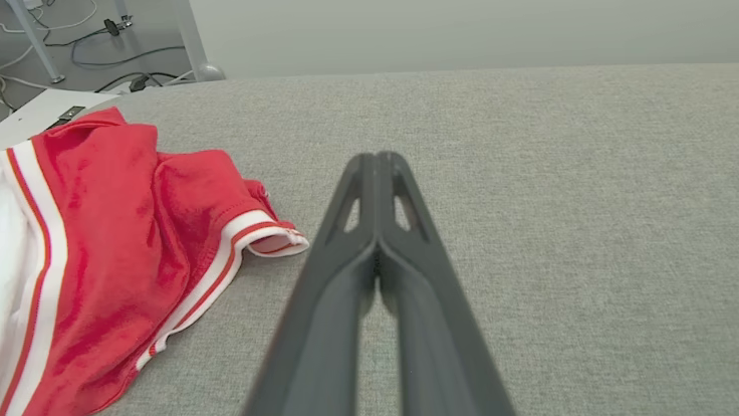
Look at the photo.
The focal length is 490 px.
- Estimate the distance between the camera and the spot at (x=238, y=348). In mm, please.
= 259
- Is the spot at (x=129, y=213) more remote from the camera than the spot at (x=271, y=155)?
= No
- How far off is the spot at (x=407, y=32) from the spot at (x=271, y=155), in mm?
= 380
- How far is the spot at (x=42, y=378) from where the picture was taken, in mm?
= 245
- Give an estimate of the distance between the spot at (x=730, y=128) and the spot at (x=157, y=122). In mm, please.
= 454
